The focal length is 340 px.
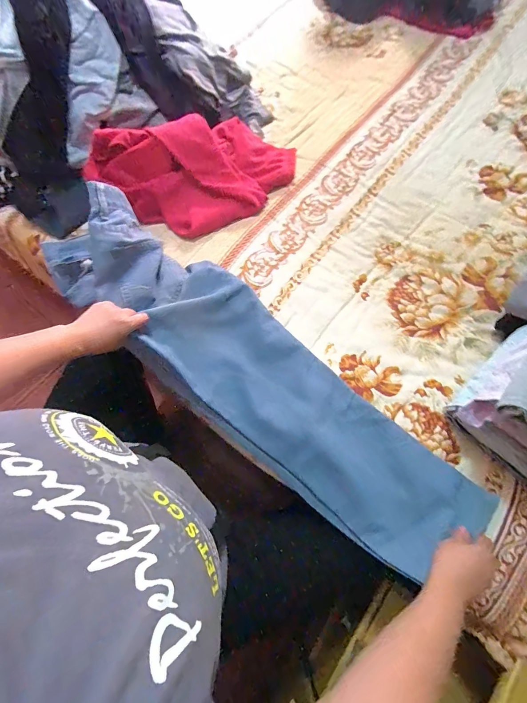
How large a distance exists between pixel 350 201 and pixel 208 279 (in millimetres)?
394

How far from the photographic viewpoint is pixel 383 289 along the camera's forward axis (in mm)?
698

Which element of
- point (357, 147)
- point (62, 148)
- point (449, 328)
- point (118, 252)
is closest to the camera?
point (118, 252)

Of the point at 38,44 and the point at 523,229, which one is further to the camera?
the point at 523,229

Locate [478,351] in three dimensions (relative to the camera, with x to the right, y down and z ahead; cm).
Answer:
(40.2, 0.0, 62.8)

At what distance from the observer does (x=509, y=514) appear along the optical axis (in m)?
0.505

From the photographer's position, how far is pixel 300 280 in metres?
0.689

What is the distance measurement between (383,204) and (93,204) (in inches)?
23.63

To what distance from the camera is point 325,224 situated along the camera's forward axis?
0.745 m

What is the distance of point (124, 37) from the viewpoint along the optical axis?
714 millimetres

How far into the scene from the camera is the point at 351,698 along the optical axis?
0.305m

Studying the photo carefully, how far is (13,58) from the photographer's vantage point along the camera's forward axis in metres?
0.619

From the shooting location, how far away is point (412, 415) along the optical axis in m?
0.580

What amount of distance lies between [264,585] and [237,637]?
72mm

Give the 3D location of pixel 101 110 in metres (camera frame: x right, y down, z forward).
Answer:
(-0.337, -0.499, 0.699)

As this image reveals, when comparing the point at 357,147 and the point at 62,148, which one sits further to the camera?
the point at 357,147

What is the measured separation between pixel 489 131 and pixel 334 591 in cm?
107.6

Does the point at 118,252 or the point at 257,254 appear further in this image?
the point at 257,254

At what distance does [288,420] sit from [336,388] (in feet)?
0.332

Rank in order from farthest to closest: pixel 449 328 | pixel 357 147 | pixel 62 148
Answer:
1. pixel 357 147
2. pixel 62 148
3. pixel 449 328

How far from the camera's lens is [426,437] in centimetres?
56.3

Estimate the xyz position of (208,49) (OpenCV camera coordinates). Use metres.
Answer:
(-0.129, -0.706, 0.789)

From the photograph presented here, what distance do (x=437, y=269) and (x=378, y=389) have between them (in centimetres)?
30.7
